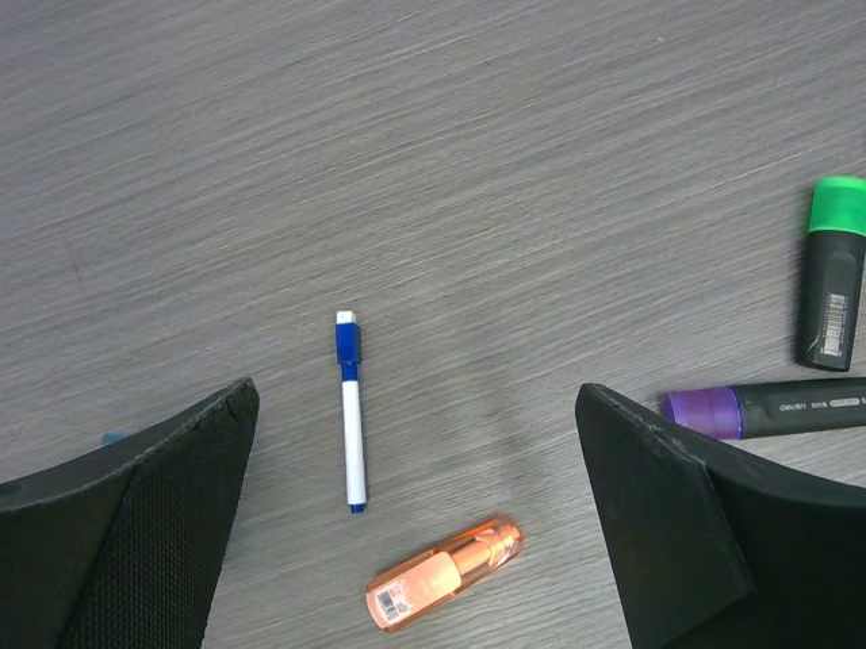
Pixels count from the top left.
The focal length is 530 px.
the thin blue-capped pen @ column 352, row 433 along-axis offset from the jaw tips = 2.4 in
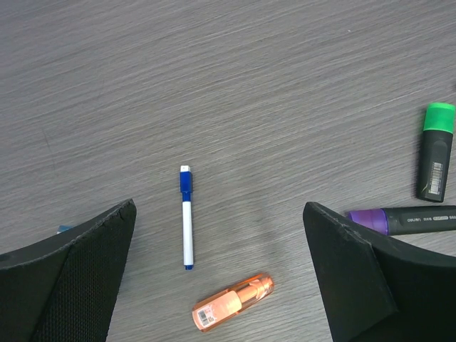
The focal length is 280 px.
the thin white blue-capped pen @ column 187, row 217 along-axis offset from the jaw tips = 2.9 in
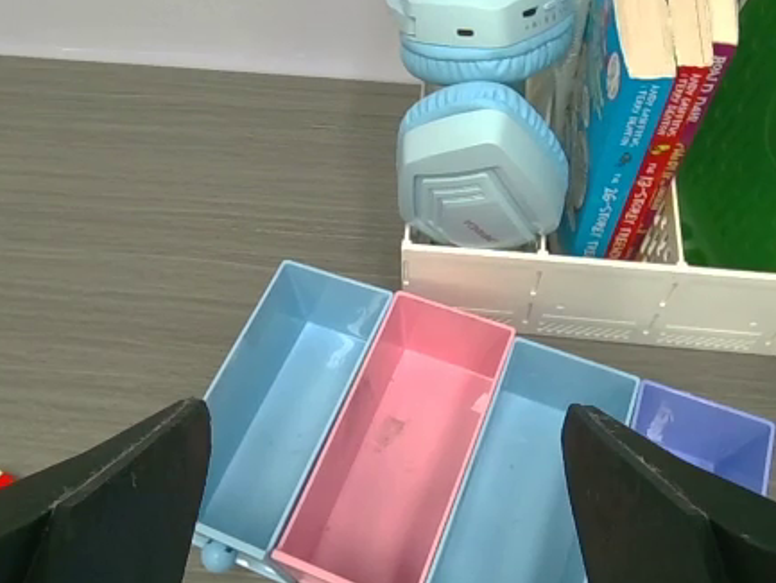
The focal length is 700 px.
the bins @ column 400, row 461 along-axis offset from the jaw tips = 5.4 in
